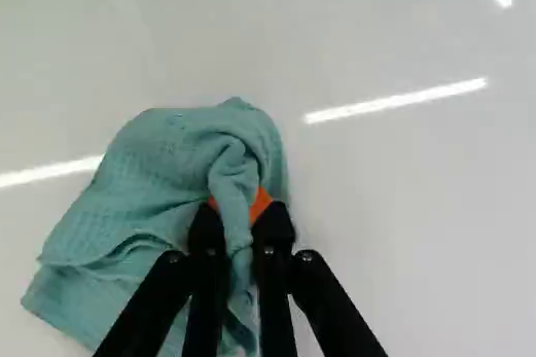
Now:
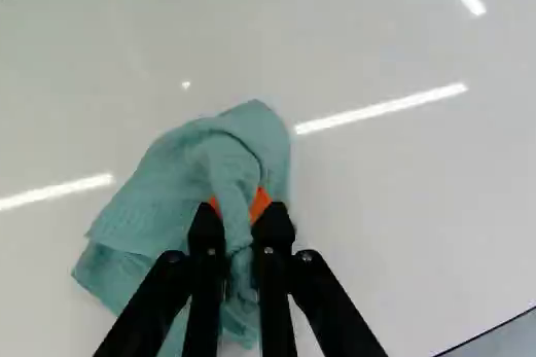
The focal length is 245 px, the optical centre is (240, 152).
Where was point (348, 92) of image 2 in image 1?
[415, 111]
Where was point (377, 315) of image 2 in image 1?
out of view
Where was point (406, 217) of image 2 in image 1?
[489, 289]
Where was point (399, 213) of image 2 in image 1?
[481, 283]
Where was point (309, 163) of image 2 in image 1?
[365, 207]
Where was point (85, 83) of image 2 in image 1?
[82, 84]
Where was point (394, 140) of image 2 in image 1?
[475, 181]
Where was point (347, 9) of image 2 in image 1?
[413, 0]
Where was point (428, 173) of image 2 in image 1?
[517, 229]
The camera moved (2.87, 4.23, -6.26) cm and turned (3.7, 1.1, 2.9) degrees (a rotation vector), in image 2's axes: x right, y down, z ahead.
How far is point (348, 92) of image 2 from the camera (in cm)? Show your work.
Same point in image 1: (415, 111)
Lens distortion: small
With the camera's turn undone = (415, 111) rotated by (-3.7, -1.1, -2.9) degrees = (405, 119)
Parallax in x = 405 − 348 = 57 px
Pixels from centre = 405 − 240 = 165 px
Depth = (focal length × move right − pixels from centre × move ahead) / parallax = (245 × 2.87 − 165 × (-6.26)) / 57 = (703.15 − (-1032.9)) / 57 = 1736.05 / 57 = 30.5 cm
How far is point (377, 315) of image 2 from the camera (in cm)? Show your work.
Same point in image 1: out of view, so can't triangulate
Depth ≈ 20.8 cm
